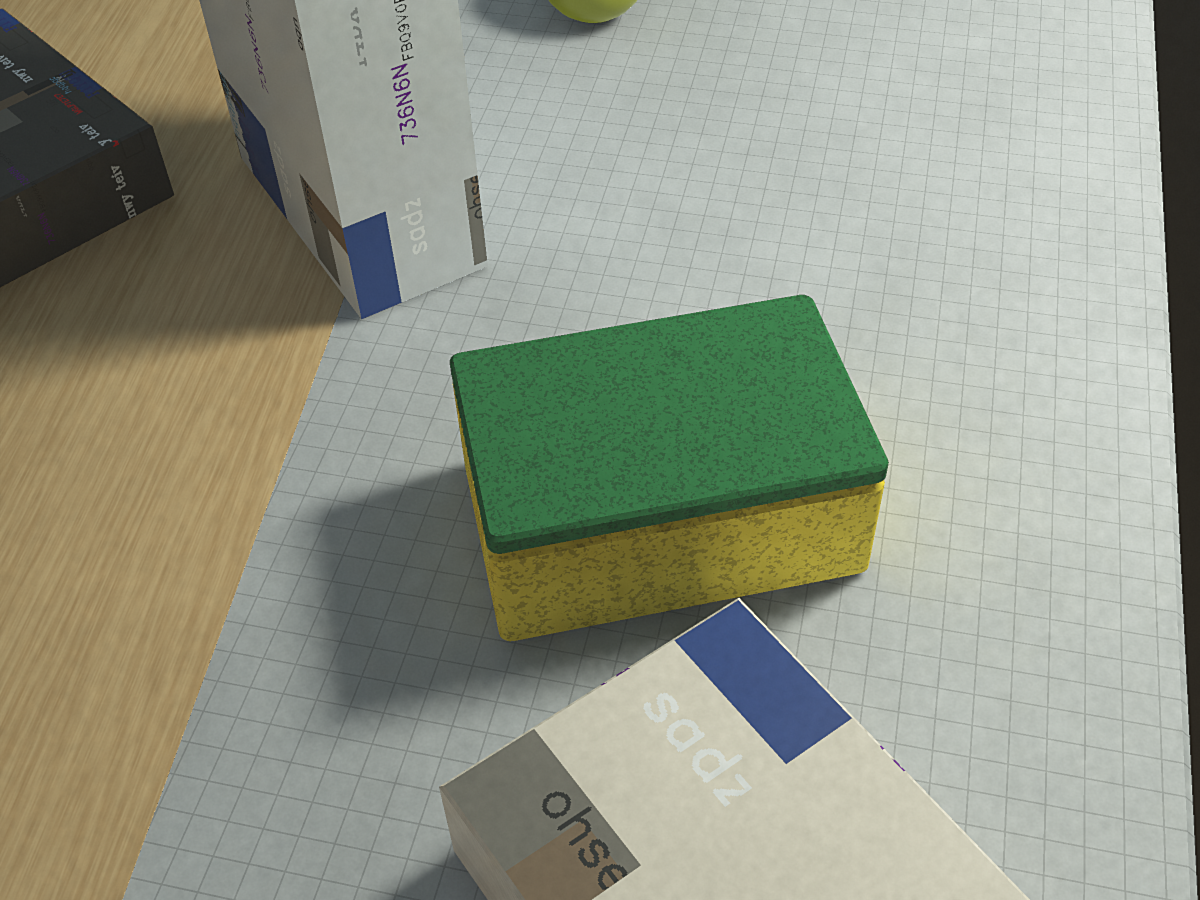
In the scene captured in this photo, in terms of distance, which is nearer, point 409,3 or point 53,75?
point 409,3

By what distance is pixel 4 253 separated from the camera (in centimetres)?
41.3

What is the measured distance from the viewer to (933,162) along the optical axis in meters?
0.45

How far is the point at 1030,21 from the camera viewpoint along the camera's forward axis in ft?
1.64

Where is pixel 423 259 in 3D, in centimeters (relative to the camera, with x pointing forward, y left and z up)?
(40.3, 5.0, 5.4)

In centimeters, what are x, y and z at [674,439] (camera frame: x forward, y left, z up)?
(31.9, -1.7, 0.2)

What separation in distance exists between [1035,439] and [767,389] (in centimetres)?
8.7

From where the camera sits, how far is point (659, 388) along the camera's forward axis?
0.33 metres

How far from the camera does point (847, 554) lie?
33.3cm

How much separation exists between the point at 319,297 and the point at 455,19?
0.317 feet

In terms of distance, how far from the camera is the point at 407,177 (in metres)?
0.38

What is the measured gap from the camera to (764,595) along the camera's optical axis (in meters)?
0.34

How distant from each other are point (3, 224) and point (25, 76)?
6.3 cm

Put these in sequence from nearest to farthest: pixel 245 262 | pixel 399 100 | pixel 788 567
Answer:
pixel 788 567, pixel 399 100, pixel 245 262

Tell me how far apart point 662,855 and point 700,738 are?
0.085 feet

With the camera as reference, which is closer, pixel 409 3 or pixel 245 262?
pixel 409 3

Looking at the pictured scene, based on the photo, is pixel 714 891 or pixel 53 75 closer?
pixel 714 891

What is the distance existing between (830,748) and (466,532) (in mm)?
116

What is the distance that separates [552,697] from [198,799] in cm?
8.0

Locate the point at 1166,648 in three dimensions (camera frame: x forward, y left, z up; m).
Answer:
(0.327, -0.131, -0.046)

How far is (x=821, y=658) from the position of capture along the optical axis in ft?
1.07

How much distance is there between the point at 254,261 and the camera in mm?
424

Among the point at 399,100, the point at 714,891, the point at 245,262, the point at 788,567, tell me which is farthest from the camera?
the point at 245,262
